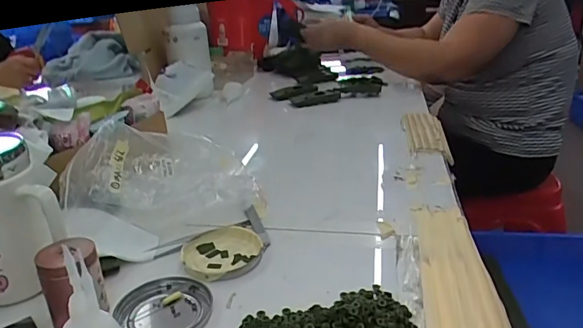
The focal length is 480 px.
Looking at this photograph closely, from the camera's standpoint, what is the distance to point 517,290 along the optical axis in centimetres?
102.5

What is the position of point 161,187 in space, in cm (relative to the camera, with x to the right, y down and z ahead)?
(-14.8, 2.7, 54.1)

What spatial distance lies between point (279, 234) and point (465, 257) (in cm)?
18.6

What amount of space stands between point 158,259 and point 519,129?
1.007 m

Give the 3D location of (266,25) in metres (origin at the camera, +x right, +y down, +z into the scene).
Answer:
(-0.068, -0.384, 1.323)

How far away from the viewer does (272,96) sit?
1081 mm

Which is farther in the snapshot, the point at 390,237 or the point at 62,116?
the point at 62,116

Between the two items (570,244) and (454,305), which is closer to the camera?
(454,305)

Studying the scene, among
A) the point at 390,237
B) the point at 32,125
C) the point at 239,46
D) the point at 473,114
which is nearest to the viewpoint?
the point at 390,237

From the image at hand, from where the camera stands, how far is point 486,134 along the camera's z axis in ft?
3.922

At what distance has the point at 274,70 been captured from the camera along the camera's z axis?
136.1 cm

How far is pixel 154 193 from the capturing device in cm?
52.9

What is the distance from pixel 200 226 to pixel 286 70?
864 mm

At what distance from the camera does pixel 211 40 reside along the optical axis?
1.410 m

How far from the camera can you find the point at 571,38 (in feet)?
4.247

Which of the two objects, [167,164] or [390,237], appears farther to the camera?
[167,164]

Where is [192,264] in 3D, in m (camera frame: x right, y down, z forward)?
(-0.096, 0.097, 0.460)

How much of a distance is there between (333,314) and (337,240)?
0.140 metres

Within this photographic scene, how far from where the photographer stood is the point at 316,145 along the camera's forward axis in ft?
3.614

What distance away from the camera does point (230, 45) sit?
1377 mm

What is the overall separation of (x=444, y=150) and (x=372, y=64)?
66.6 centimetres

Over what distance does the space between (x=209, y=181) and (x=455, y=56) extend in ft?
2.443

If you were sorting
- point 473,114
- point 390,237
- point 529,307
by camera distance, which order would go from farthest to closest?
point 473,114
point 529,307
point 390,237
